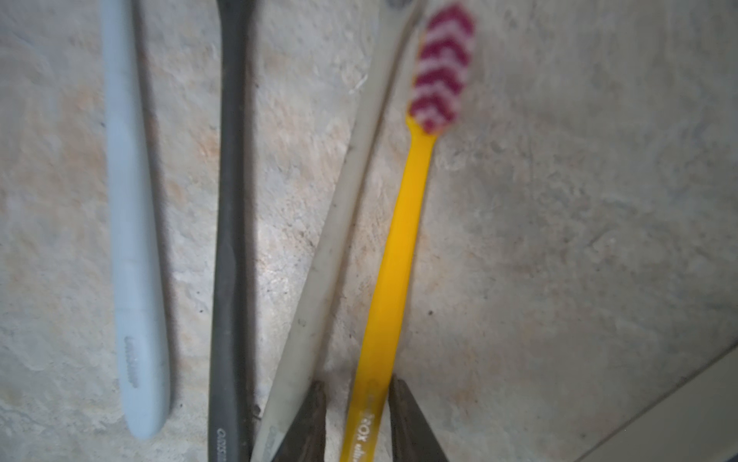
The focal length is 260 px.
the yellow toothbrush near (x=398, y=239) depth value: 3.2 inches
the beige toothbrush near (x=339, y=224) camera range: 3.3 inches
camera depth of the spot at (x=471, y=409): 4.0 inches
distance from the yellow toothbrush near (x=398, y=239) to the beige toothbrush near (x=339, y=224): 0.8 inches
the spot at (x=572, y=127) range from camera: 3.2 inches
the spot at (x=495, y=17) distance to camera: 3.0 inches
the spot at (x=172, y=203) distance to camera: 3.5 inches
estimated depth of the spot at (x=593, y=118): 3.2 inches
